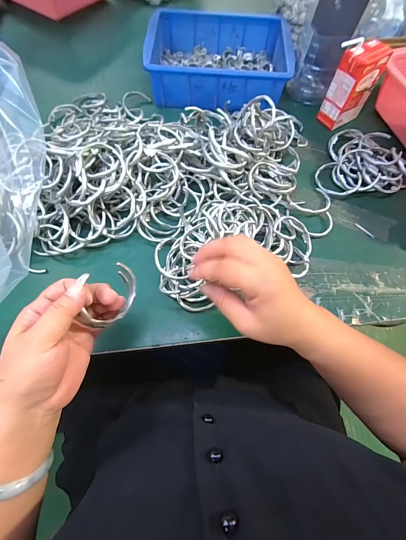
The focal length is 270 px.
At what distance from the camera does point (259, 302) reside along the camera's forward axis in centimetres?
21.7

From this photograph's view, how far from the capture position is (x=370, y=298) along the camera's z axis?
1.143ft

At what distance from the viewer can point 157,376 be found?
0.471 metres

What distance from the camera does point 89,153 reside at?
1.142ft

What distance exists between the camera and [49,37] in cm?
55.3

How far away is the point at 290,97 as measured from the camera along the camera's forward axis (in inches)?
19.76

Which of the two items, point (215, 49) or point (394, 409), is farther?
point (215, 49)

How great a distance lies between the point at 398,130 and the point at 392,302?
0.299 meters

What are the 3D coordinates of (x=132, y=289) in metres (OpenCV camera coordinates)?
(-0.076, 0.020, 0.286)

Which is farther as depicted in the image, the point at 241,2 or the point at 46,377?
the point at 241,2

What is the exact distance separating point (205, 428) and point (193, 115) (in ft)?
1.322

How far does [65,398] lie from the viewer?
223 mm

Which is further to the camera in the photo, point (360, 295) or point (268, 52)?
point (268, 52)

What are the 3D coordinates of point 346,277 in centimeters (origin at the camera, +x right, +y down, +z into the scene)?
(19.3, 1.1, 36.0)

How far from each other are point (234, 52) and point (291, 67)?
15.4 centimetres

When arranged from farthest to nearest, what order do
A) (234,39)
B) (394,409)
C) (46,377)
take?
1. (234,39)
2. (394,409)
3. (46,377)

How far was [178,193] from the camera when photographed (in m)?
0.386

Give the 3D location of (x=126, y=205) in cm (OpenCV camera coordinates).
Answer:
(-10.1, -8.5, 35.5)

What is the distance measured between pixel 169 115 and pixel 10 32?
392 mm

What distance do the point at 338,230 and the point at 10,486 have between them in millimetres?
442

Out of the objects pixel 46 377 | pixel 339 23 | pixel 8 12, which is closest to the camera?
pixel 46 377

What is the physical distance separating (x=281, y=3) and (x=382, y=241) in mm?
464

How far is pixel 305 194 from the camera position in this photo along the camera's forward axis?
1.347 feet
